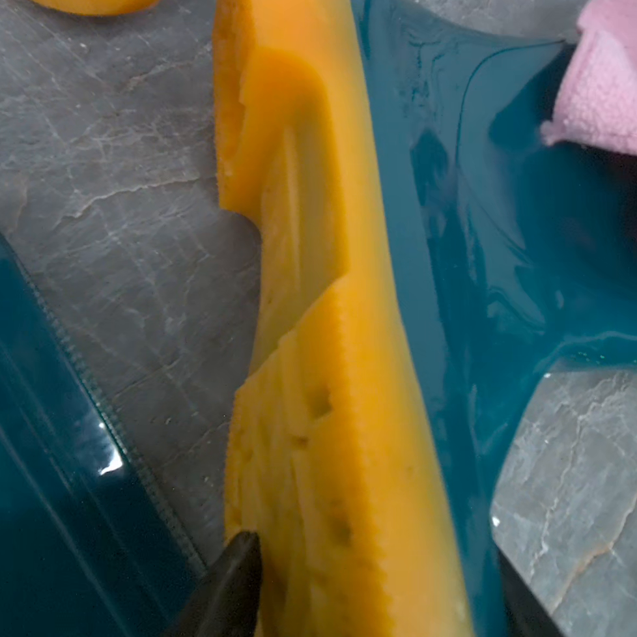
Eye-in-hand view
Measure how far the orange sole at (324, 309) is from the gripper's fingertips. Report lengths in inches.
2.1 inches
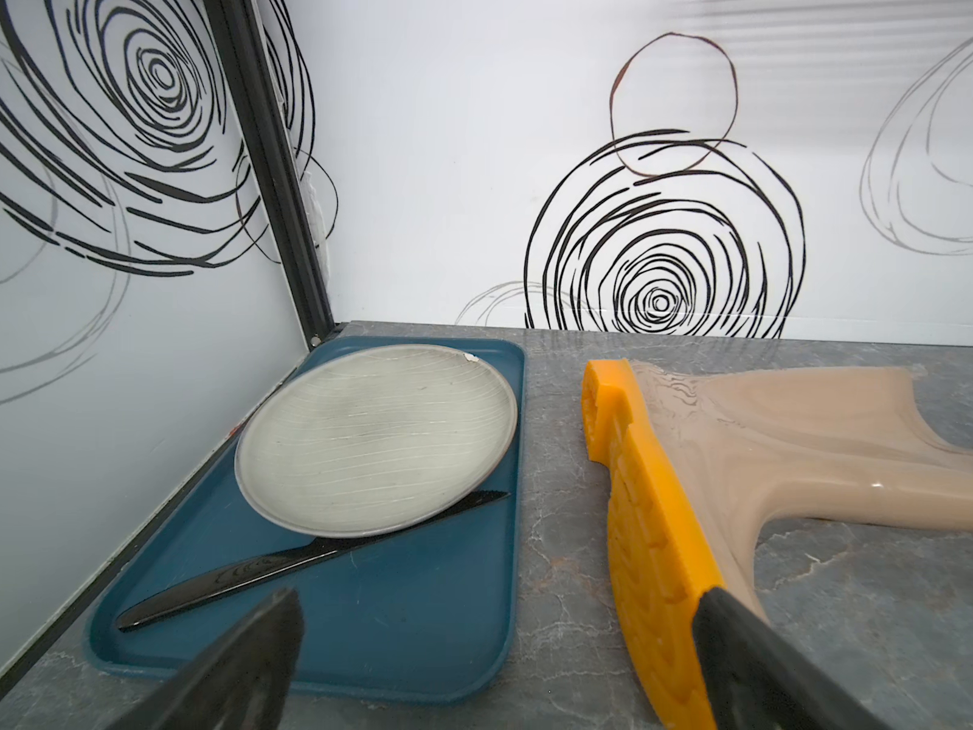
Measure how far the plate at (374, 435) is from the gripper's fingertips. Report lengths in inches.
9.2 inches
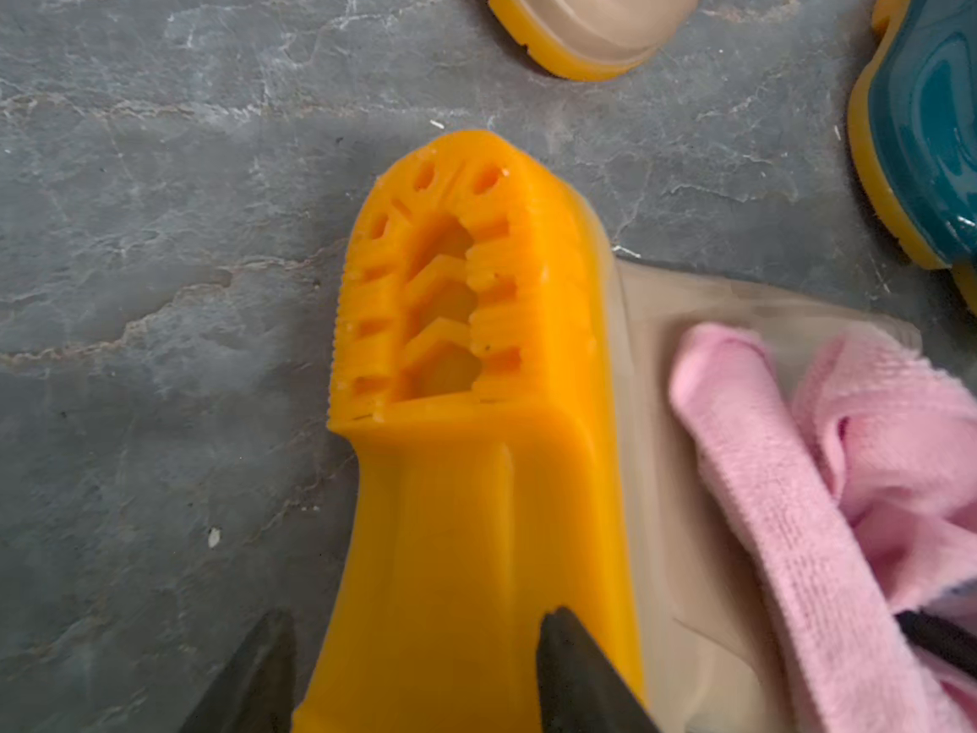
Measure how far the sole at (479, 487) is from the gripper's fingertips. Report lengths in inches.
1.0 inches
